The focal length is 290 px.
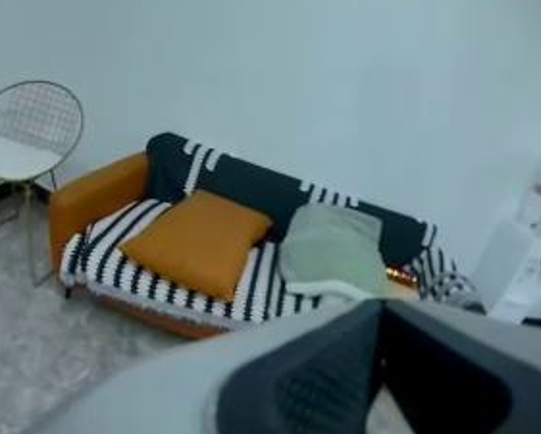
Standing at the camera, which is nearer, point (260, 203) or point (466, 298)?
point (466, 298)

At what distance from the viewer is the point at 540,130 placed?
51.88 inches

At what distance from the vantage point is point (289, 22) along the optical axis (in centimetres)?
139.4

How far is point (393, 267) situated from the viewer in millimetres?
1752

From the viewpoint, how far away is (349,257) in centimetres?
137.2

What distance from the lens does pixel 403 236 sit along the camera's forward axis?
1735 millimetres

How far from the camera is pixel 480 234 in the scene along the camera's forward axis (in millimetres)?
1719

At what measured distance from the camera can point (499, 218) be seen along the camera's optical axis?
1643 millimetres

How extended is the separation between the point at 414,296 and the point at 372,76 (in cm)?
126.9

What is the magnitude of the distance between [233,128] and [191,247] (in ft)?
2.542

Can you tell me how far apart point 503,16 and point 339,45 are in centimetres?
106.3

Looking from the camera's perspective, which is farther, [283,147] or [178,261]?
[283,147]

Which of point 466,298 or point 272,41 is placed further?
point 272,41

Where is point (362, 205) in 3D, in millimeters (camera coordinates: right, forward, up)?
(559, 1734, 62)

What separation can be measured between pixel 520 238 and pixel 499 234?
0.205m

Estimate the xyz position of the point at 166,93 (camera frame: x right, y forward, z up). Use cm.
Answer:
(-65.3, 169.3, 70.1)

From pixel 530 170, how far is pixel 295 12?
1885mm

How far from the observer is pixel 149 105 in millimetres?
1743

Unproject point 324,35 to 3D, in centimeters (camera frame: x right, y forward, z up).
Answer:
(24.4, 138.8, 98.8)

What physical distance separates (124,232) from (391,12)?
178.4 centimetres

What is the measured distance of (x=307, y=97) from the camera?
155.5 centimetres
